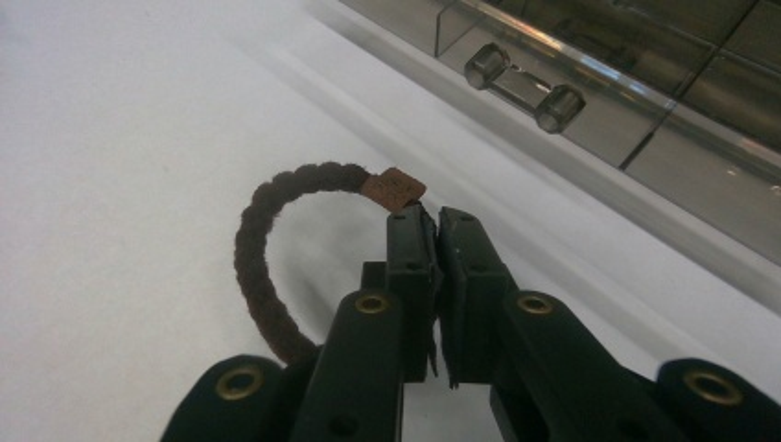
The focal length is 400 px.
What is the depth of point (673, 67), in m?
0.153
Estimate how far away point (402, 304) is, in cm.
7.0
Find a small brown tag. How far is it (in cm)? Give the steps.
Position in the image: (391, 188)
Edge pixels: (372, 176), (410, 199)
Span in pixels = sqrt((410 - 372)^2 + (199 - 176)^2) = 44 px
Actual span ≈ 1.2 cm
Depth = focal length * actual span / span in pixels = 400 * 1.2 / 44 = 10.9 cm
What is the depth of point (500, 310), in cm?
7.1
